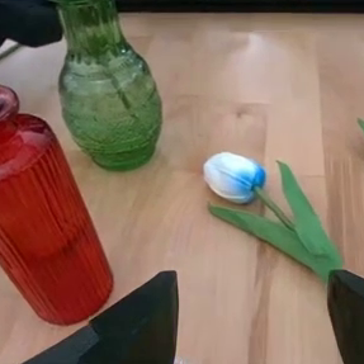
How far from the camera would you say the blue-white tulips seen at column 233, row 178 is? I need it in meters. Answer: That's 0.291 m.
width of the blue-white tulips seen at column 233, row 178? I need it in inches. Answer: 1.8 in wide.
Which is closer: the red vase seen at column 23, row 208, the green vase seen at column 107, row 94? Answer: The red vase is in front.
